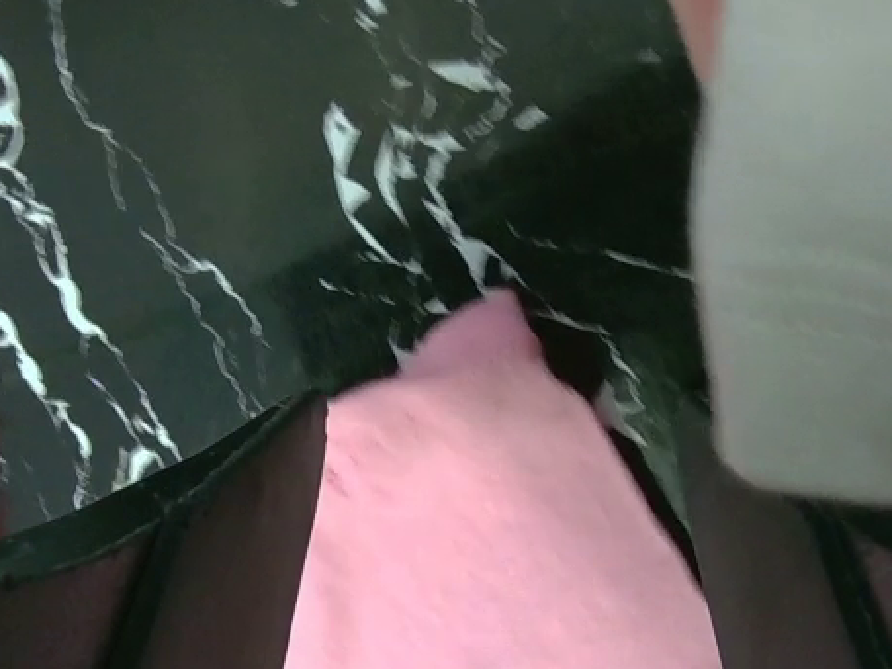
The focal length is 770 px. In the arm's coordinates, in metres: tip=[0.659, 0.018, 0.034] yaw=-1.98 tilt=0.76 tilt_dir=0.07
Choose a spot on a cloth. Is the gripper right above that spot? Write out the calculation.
Cloth: at (501, 613)
Going straight down, the gripper lands at: (524, 389)
Offset right in the image ≈ -0.008 m
Offset up in the image ≈ -0.058 m
Image right, in the arm's axes = (cos(yaw), sin(yaw)) = (cos(-1.98), sin(-1.98)) = (-0.398, -0.917)
Image up, in the arm's axes = (-sin(yaw), cos(yaw)) = (0.917, -0.398)
Move = offset right × image right + offset up × image up = -0.008 × (-0.398, -0.917) + (-0.058) × (0.917, -0.398) = (-0.050, 0.030) m
New position = tip + move = (0.659, 0.018) + (-0.050, 0.030) = (0.609, 0.048) m
Distance to move = √((-0.050)² + 0.030²) = 0.058 m
Lined up (within 0.02 m)? 0.058 ≥ 0.02, so no
